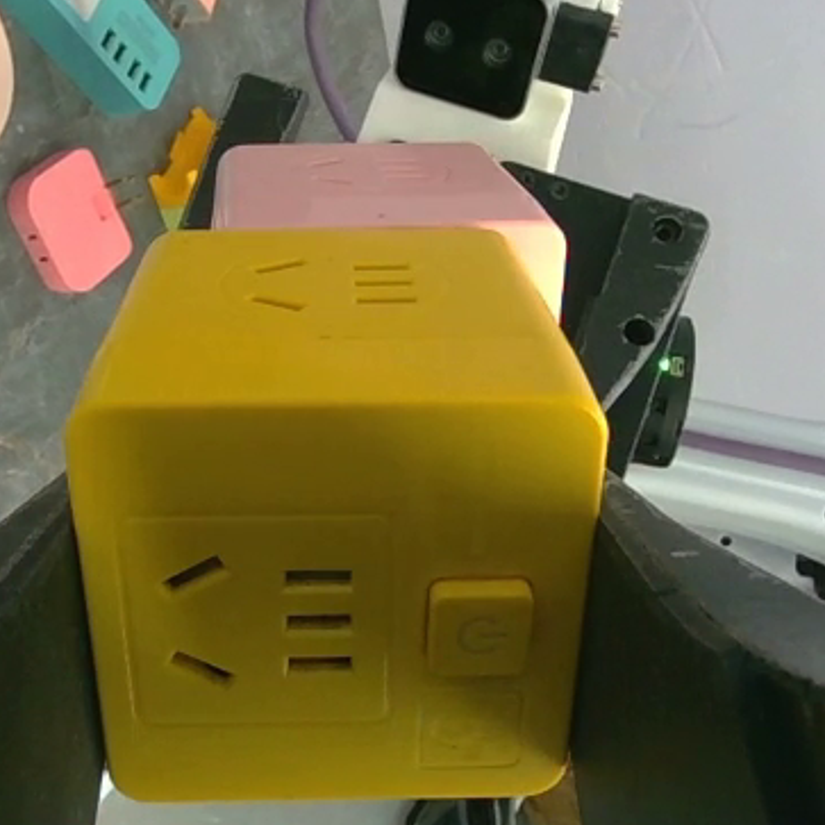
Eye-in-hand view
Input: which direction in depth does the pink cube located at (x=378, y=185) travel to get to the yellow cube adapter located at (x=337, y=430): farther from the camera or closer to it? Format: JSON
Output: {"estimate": "closer"}
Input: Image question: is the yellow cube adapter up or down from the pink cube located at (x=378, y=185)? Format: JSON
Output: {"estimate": "down"}
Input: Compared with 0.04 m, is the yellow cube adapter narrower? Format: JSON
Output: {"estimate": false}
